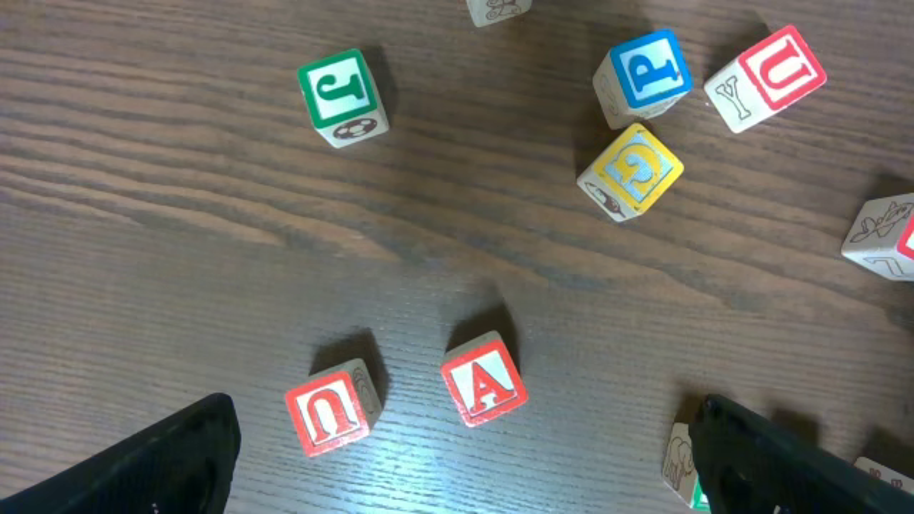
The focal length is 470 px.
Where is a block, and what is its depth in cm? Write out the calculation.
Pixel: (776, 72)
Opposite edges: (746, 52), (782, 109)
Size in pixels = sqrt((782 - 746)^2 + (109 - 52)^2) = 67 px
Physical size: about 2.9 cm
Depth = focal length * physical size / size in pixels = 470 * 2.9 / 67 = 20.3 cm
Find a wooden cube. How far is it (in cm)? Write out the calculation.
Pixel: (334, 404)
Opposite edges: (295, 424), (374, 392)
Size in pixels = sqrt((374 - 295)^2 + (424 - 392)^2) = 85 px
Physical size: about 3.7 cm
Depth = focal length * physical size / size in pixels = 470 * 3.7 / 85 = 20.5 cm
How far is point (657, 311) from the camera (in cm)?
22.8
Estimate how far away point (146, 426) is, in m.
0.230
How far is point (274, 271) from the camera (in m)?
0.232
